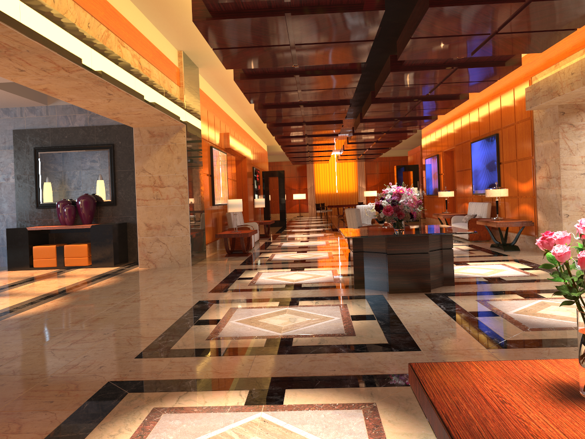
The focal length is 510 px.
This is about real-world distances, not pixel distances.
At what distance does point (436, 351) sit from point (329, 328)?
1.13m

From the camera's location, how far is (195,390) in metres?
3.34

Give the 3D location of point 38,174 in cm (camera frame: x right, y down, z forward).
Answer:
(-551, -53, 1099)

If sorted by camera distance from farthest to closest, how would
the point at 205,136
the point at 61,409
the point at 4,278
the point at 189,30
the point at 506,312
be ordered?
the point at 205,136
the point at 4,278
the point at 189,30
the point at 506,312
the point at 61,409

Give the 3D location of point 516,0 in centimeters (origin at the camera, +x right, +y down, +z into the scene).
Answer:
(245, -218, 555)

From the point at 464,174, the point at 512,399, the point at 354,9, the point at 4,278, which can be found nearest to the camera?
the point at 512,399

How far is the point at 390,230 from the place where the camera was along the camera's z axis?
699 centimetres

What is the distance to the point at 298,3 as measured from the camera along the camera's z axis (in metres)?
5.58

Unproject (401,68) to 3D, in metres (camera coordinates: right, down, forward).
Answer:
(1.83, -2.18, 8.47)

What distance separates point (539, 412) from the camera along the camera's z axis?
62.6 inches

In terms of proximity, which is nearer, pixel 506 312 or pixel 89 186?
pixel 506 312

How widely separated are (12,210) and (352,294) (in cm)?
837

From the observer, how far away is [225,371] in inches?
145

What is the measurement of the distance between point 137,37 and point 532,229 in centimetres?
831

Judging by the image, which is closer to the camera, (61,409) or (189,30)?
(61,409)

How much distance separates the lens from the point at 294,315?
5337mm

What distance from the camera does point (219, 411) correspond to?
298 cm

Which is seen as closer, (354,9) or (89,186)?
(354,9)

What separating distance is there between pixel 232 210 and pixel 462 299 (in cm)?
634

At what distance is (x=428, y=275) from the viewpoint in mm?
6283

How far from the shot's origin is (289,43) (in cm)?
669

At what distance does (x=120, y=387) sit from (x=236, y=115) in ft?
46.9

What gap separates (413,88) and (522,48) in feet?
8.79
